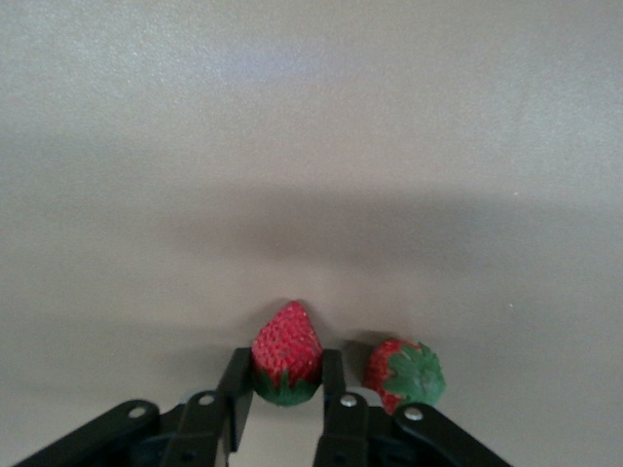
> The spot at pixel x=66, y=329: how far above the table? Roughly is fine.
0mm
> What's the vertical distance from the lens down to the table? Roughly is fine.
152mm
